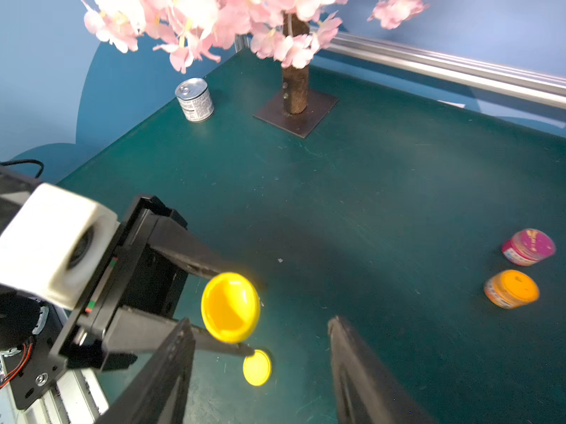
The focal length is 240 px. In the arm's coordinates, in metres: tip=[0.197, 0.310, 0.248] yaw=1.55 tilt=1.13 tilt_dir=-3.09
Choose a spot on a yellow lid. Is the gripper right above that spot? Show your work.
Yellow lid: at (257, 364)
Going straight down, the gripper lands at: (287, 376)
Offset right in the image ≈ -0.034 m
Offset up in the image ≈ 0.011 m
Image right, in the arm's axes = (cos(yaw), sin(yaw)) = (cos(1.55), sin(1.55)) = (0.021, 1.000)
Image up, in the arm's axes = (-sin(yaw), cos(yaw)) = (-1.000, 0.021)
Move = offset right × image right + offset up × image up = -0.034 × (0.021, 1.000) + 0.011 × (-1.000, 0.021) = (-0.012, -0.034) m
New position = tip + move = (0.197, 0.310) + (-0.012, -0.034) = (0.185, 0.276) m
Length of the move = √((-0.012)² + (-0.034)²) = 0.036 m
Lined up (within 0.02 m)? 0.036 ≥ 0.02, so no
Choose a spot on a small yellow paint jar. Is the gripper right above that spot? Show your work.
Small yellow paint jar: at (512, 290)
Going straight down, the gripper lands at: (287, 376)
Offset right in the image ≈ 0.262 m
Offset up in the image ≈ 0.072 m
Image right, in the arm's axes = (cos(yaw), sin(yaw)) = (cos(1.55), sin(1.55)) = (0.021, 1.000)
Image up, in the arm's axes = (-sin(yaw), cos(yaw)) = (-1.000, 0.021)
Move = offset right × image right + offset up × image up = 0.262 × (0.021, 1.000) + 0.072 × (-1.000, 0.021) = (-0.066, 0.264) m
New position = tip + move = (0.197, 0.310) + (-0.066, 0.264) = (0.131, 0.574) m
Length of the move = √((-0.066)² + 0.264²) = 0.272 m
Lined up (within 0.02 m)? 0.272 ≥ 0.02, so no
